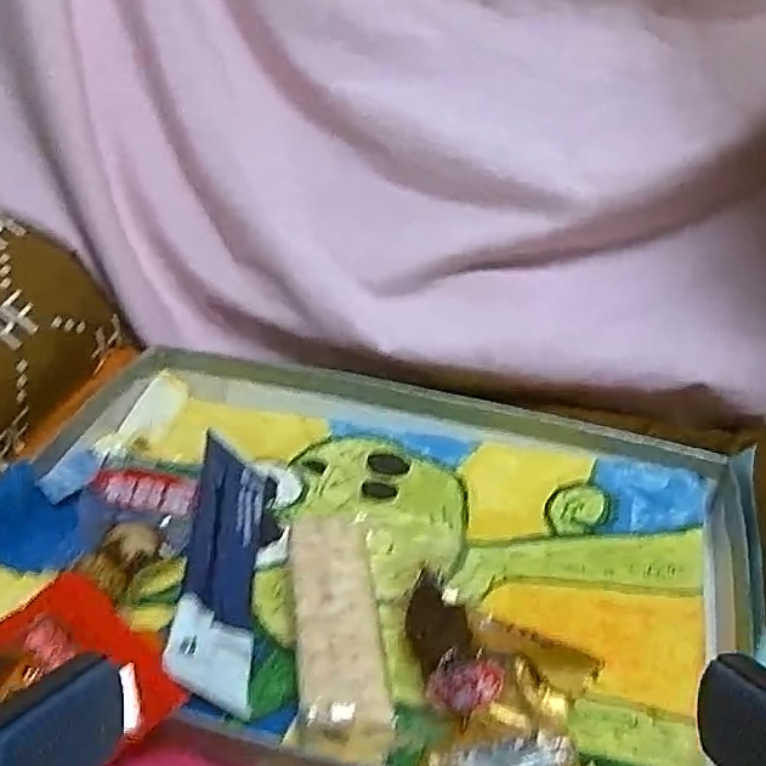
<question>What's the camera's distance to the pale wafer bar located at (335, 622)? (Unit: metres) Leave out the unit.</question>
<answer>0.365</answer>
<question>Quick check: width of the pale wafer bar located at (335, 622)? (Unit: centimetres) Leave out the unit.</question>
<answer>3.4</answer>
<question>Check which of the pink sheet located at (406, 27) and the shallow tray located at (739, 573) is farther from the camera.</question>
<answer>pink sheet</answer>
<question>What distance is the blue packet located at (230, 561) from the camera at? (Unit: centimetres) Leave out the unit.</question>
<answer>40.7</answer>
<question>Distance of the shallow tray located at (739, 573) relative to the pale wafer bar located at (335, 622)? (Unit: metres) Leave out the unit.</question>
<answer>0.194</answer>
